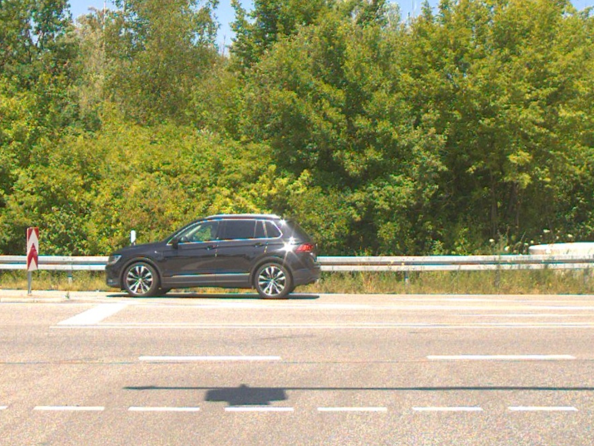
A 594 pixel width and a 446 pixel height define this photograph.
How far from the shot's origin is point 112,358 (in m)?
10.9

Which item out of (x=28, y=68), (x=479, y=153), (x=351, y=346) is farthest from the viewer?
(x=28, y=68)

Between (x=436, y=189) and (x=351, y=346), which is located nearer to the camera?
(x=351, y=346)

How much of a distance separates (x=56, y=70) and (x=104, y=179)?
17.9ft

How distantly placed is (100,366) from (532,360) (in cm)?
414

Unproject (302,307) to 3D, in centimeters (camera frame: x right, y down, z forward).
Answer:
(8, 136, 1864)

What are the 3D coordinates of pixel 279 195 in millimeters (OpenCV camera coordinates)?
(-443, -653, 26850)

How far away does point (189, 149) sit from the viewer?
29707 millimetres

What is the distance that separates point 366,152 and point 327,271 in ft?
18.2

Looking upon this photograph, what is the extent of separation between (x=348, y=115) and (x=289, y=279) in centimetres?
730

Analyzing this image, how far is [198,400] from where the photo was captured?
8.44m

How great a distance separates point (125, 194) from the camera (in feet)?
95.6

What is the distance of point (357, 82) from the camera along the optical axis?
26428 mm

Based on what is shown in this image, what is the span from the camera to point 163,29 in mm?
35930

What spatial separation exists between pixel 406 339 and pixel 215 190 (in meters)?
14.6

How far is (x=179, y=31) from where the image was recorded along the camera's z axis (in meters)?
35.8

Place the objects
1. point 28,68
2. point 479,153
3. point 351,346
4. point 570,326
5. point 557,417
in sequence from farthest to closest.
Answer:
point 28,68, point 479,153, point 570,326, point 351,346, point 557,417

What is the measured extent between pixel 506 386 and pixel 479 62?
17.5 meters

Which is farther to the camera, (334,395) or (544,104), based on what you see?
(544,104)

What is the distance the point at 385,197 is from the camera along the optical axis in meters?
29.1

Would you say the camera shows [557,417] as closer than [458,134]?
Yes

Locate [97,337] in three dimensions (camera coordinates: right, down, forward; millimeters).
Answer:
(-2361, 1290, 12955)

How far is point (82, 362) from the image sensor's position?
1050 centimetres
